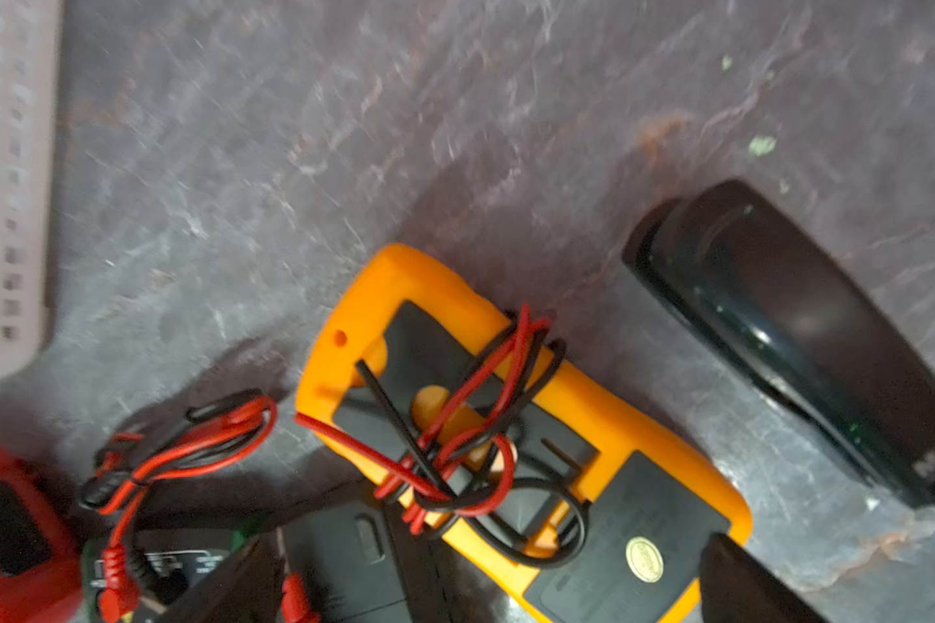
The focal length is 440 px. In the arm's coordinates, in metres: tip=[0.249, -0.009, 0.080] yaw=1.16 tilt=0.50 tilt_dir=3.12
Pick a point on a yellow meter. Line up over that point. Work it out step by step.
Yellow meter: pixel (514, 445)
Going straight down, the gripper lands at: (501, 514)
Offset right in the picture ≈ 0.002 m
Offset up in the picture ≈ 0.015 m
Picture right, in the arm's axes = (cos(yaw), sin(yaw)) = (cos(1.16), sin(1.16)) = (0.399, 0.917)
Picture up, in the arm's axes = (-sin(yaw), cos(yaw)) = (-0.917, 0.399)
Move = offset right × picture right + offset up × picture up = 0.002 × (0.399, 0.917) + 0.015 × (-0.917, 0.399) = (-0.013, 0.008) m
Target = tip + move = (0.249, -0.009) + (-0.013, 0.008) = (0.236, -0.001) m
Distance to move = √((-0.013)² + 0.008²) = 0.015 m
Already lined up (within 0.02 m)? 0.015 < 0.02, so yes
